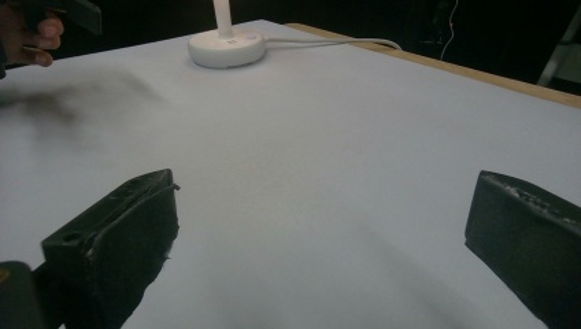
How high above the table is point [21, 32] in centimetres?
7.8 cm
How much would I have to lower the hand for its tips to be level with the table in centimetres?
8.4 cm
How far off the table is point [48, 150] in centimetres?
0.0 cm
